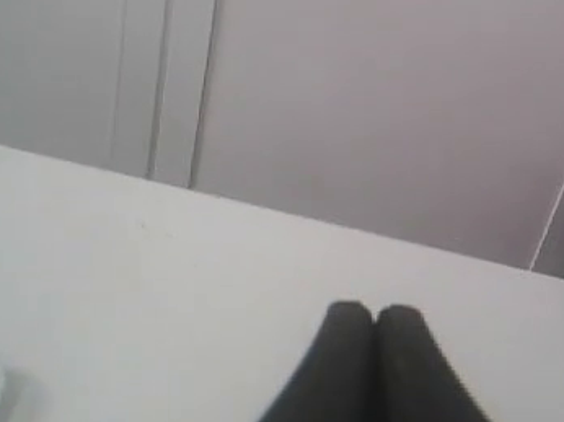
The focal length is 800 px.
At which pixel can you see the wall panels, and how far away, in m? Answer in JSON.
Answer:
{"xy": [393, 25], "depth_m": 1.076}

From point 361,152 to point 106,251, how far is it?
602mm

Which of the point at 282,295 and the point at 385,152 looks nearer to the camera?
the point at 282,295

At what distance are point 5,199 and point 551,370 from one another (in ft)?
1.507

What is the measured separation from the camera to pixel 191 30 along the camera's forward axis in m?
1.147

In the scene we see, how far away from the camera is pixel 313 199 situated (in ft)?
4.102

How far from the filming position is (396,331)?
0.106 meters

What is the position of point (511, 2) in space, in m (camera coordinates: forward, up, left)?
(1.022, 0.275, -0.301)

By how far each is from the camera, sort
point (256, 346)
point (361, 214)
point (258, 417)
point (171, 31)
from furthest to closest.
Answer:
point (361, 214)
point (171, 31)
point (256, 346)
point (258, 417)

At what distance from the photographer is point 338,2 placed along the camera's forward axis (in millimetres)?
1078

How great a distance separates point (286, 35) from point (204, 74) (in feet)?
0.457

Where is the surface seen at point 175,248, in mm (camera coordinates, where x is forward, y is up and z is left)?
(670, -30, 85)

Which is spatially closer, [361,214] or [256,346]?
[256,346]

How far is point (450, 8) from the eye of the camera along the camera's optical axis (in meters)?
1.046

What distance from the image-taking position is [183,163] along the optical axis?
1.268m

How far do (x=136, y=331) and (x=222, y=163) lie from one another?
68.4 centimetres

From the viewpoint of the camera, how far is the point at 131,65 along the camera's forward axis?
119.5cm

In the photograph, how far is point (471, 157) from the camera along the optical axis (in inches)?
45.27
